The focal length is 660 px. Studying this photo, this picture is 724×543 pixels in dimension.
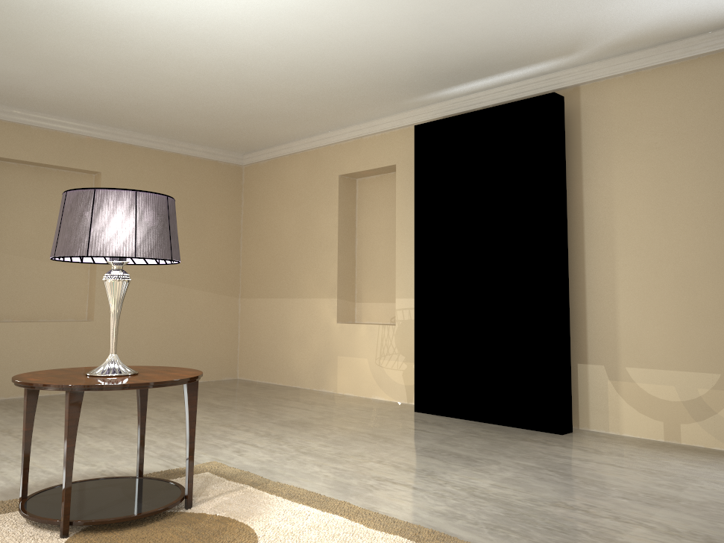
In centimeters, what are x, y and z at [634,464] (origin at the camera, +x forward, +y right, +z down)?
(335, 136, 96)

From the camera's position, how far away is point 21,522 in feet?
7.71

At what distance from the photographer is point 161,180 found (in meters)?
6.34

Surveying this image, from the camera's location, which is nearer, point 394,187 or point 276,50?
point 276,50

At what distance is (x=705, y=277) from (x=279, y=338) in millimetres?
3909

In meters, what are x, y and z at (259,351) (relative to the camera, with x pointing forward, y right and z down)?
(6.69, -1.03, 0.80)

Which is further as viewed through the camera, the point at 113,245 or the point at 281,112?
the point at 281,112

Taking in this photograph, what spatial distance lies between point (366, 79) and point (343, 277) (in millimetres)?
1971

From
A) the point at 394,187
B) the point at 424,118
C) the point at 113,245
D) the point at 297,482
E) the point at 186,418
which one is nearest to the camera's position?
the point at 113,245

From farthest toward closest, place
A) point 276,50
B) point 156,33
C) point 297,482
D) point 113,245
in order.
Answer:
point 276,50 > point 156,33 > point 297,482 > point 113,245

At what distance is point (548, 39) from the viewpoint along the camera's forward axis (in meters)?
3.88

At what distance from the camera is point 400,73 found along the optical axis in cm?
448

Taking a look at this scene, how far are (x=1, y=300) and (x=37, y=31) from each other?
8.37ft

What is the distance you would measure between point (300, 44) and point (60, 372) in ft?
7.90

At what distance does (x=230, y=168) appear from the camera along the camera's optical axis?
691cm

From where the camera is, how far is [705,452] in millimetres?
3634

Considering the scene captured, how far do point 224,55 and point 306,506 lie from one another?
2874 millimetres

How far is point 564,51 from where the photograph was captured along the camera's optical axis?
407 centimetres

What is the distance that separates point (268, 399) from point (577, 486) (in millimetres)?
3045

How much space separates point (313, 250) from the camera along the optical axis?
6.17 m

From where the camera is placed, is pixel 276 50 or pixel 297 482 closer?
pixel 297 482

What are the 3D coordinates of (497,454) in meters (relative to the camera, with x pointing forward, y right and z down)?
(3.53, 0.71, 0.96)

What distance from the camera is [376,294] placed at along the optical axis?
5.90m
